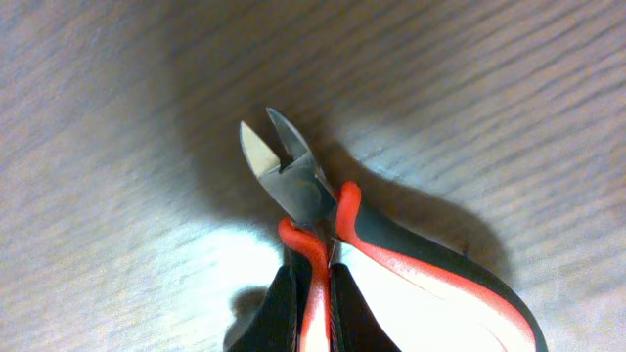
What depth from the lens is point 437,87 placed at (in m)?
0.08

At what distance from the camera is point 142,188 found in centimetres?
8.8

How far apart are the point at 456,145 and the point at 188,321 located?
104 millimetres

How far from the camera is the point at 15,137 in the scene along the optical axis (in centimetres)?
8.1

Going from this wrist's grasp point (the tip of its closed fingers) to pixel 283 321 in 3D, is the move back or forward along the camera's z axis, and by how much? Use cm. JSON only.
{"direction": "back", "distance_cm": 3.0}

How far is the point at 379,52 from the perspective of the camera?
72mm

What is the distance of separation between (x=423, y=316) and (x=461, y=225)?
0.04m

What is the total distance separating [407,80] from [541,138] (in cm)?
4.0

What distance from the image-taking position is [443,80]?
0.246 ft

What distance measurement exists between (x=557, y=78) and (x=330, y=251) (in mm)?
72

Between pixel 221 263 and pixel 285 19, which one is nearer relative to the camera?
pixel 285 19

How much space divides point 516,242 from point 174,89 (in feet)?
0.35

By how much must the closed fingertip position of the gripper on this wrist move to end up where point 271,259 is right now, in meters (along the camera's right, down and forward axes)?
(-0.012, -0.008, 0.004)

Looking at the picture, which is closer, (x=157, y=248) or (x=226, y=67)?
(x=226, y=67)

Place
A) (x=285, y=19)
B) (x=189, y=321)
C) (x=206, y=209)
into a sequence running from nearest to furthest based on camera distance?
(x=285, y=19), (x=206, y=209), (x=189, y=321)

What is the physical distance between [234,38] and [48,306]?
4.36 inches

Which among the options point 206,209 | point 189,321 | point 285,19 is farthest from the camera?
point 189,321

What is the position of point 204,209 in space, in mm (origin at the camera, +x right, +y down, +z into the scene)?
(-30, 10, 91)

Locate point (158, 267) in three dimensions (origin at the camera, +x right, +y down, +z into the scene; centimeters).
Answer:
(-4.8, 2.9, 10.0)

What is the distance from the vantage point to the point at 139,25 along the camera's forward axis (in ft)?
0.23

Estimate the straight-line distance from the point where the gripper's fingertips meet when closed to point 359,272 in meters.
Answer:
0.02

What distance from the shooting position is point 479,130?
0.08 m

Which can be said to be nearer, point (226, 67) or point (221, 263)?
point (226, 67)

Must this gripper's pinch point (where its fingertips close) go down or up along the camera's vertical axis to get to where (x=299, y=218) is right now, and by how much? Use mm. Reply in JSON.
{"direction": "up", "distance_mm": 23}

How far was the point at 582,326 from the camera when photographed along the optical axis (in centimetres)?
11.3

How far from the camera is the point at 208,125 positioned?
3.14 inches

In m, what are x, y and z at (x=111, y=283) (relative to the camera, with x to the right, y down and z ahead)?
(-0.065, 0.036, 0.103)
